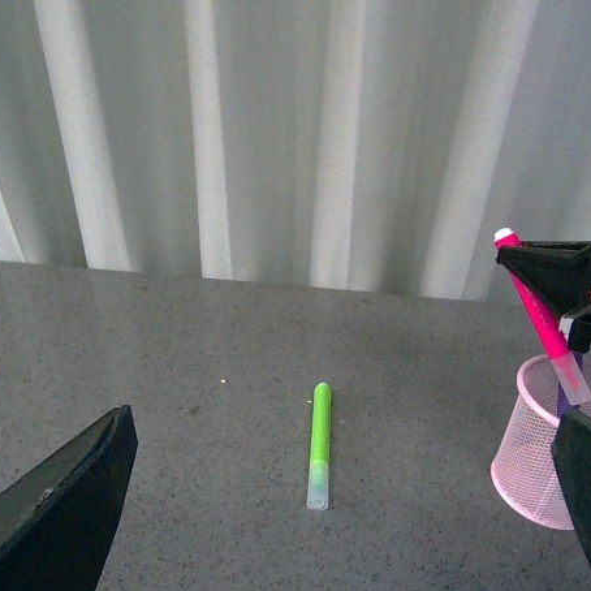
To line up with the pink pen, the gripper must shift right.
Along the tool axis, the pink pen sits beyond the tool tip by 19.4 centimetres.
